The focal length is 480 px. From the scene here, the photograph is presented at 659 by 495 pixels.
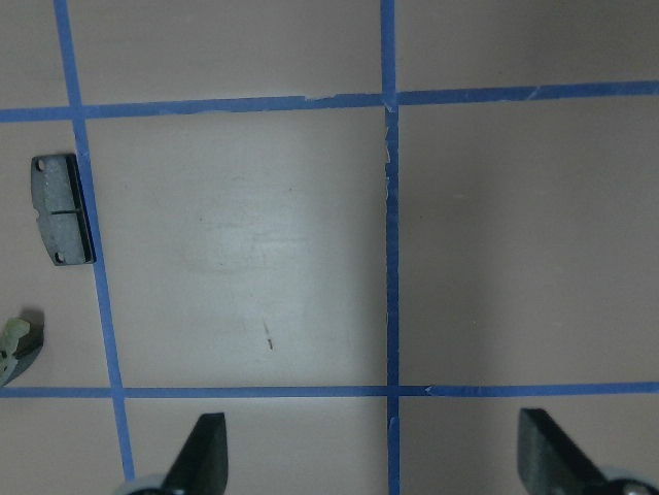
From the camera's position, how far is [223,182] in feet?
1.23

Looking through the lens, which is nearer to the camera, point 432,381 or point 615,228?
point 615,228

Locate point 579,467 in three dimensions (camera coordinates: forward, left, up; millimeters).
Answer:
(111, -58, -51)

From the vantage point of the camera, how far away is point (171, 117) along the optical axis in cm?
36.4

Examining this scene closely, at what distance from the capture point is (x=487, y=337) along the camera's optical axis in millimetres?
393

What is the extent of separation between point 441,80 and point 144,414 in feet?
1.22

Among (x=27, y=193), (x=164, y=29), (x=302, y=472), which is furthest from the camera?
(x=302, y=472)

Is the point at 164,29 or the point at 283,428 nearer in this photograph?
the point at 164,29

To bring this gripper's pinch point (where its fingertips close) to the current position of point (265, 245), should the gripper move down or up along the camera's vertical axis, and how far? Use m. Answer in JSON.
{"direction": "up", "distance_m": 0.060}

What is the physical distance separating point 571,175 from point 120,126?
345mm

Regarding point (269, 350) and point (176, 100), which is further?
point (269, 350)

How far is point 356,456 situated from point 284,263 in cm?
18.6

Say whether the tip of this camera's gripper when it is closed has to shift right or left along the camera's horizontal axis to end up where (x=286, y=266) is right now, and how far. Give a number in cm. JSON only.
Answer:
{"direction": "left", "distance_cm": 4.9}

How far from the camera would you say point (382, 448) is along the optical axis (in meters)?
0.42

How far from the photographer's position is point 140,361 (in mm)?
413

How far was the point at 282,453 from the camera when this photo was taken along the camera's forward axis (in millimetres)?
427

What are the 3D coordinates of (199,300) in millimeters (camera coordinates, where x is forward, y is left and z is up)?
(397, 111, -43)

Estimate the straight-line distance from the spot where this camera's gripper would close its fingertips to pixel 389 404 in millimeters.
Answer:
264

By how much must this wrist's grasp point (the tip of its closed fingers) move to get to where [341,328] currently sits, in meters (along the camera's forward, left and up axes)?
(0.237, 0.005, -0.008)

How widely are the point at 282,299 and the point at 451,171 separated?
0.552ft

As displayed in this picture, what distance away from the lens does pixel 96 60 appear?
0.36 metres

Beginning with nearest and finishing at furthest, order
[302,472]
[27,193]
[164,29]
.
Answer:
[164,29]
[27,193]
[302,472]

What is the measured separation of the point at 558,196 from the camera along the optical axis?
1.193 feet

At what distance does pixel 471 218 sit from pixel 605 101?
0.13 m

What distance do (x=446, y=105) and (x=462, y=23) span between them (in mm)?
57

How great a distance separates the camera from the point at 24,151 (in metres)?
0.38

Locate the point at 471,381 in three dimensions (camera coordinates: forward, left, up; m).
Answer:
(0.402, -0.117, -0.111)
